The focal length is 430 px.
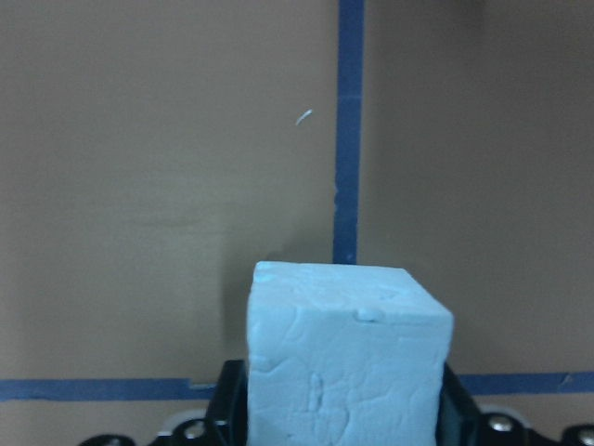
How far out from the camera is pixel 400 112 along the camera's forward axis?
0.552 ft

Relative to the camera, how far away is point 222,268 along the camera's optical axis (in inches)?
6.88

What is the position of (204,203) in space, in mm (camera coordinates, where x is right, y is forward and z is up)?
(-38, 171, 9)

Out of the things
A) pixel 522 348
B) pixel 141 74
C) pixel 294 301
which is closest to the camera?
pixel 294 301

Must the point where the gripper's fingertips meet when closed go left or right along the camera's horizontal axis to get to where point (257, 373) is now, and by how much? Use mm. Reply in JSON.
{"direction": "left", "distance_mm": 24}

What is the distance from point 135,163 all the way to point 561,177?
170mm

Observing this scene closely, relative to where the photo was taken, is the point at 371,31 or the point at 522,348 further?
the point at 522,348

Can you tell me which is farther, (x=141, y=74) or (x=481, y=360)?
(x=481, y=360)

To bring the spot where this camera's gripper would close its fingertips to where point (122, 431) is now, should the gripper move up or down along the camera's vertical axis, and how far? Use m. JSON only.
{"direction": "down", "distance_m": 0.031}

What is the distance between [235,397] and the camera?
0.123m

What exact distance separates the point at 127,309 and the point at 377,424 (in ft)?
0.371

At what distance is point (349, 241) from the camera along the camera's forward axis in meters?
0.175

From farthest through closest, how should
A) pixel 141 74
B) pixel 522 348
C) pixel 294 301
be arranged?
pixel 522 348 → pixel 141 74 → pixel 294 301

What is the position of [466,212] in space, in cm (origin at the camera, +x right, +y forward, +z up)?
(6.8, 17.5, 0.5)

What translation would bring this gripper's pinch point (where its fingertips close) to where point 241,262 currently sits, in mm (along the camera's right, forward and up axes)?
(-36, 15, 42)

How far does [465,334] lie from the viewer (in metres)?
0.183

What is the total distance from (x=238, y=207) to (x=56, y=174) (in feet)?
0.234

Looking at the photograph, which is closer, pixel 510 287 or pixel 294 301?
pixel 294 301

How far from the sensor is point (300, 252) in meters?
0.175

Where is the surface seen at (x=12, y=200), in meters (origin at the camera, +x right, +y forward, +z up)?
(-0.112, 0.168, 0.010)

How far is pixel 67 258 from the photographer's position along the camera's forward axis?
17.2 cm

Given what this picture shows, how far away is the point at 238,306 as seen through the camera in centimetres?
17.7

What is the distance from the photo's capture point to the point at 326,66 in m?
0.165

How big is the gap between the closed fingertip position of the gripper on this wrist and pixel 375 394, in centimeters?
3.8

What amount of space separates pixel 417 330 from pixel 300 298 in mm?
35

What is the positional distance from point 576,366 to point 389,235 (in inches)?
4.05

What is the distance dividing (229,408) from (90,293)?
0.091 m
